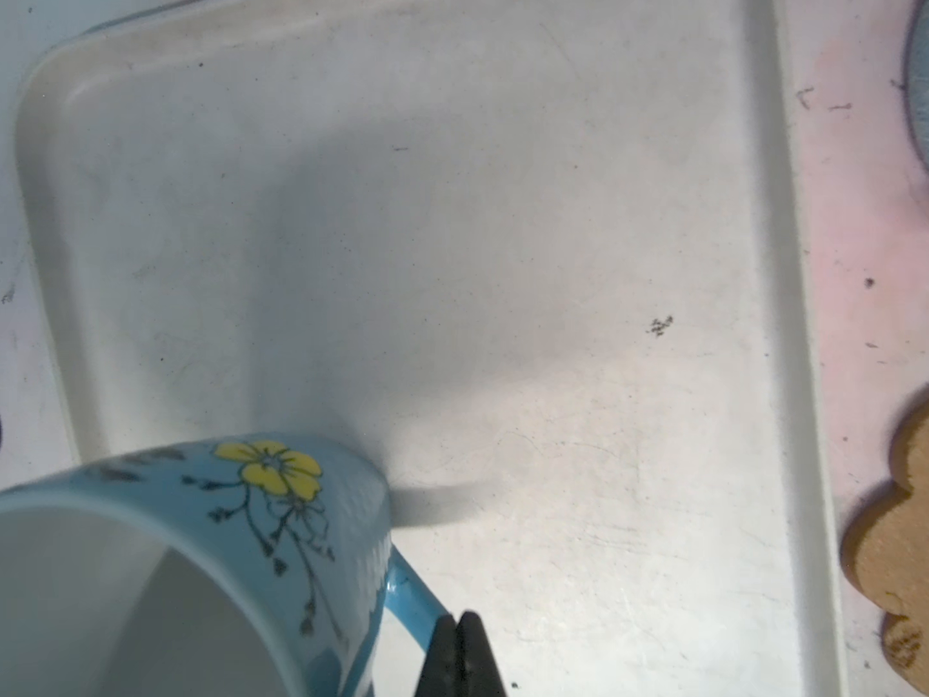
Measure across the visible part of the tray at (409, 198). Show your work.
Real span: about 28.5 cm
Opposite edges: (65, 395), (806, 324)
Apparent span = sqrt((806 - 65)^2 + (395 - 324)^2) = 744 px
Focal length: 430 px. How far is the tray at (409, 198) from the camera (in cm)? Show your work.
Depth = focal length * real span / apparent span = 430 * 28.5 / 744 = 16.5 cm
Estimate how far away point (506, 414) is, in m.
0.163
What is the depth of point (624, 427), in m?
0.159
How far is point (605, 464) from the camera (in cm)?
16.1
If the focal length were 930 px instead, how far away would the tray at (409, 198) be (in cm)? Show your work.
Depth = focal length * real span / apparent span = 930 * 28.5 / 744 = 35.6 cm
